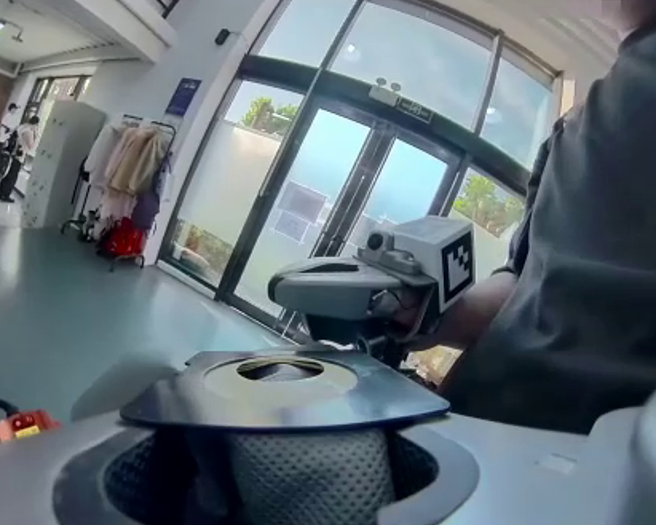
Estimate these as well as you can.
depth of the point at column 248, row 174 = 2357 mm
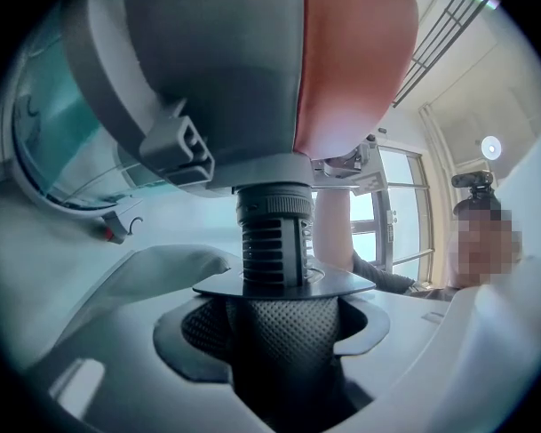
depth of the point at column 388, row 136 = 2055 mm
